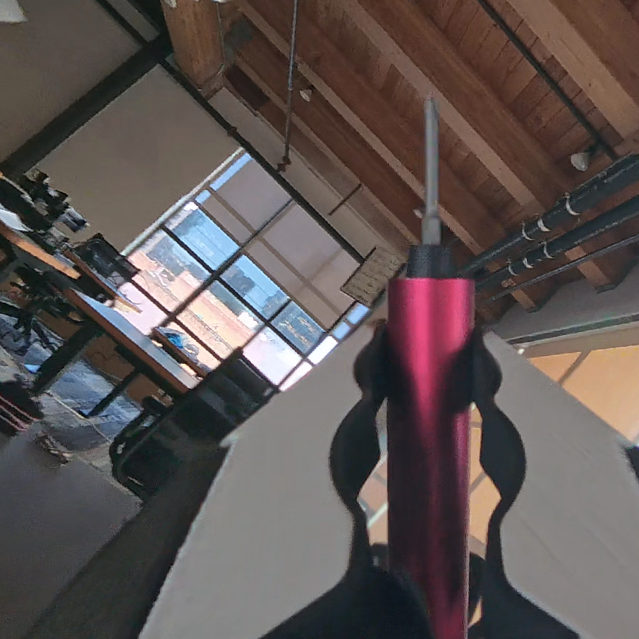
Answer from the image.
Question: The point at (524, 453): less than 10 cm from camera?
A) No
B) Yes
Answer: B) Yes

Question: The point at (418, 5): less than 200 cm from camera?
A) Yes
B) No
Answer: B) No

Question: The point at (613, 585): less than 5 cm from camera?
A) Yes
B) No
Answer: B) No

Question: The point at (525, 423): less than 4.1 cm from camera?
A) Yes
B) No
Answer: B) No

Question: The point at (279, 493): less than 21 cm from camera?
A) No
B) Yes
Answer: B) Yes

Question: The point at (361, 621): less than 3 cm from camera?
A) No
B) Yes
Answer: A) No

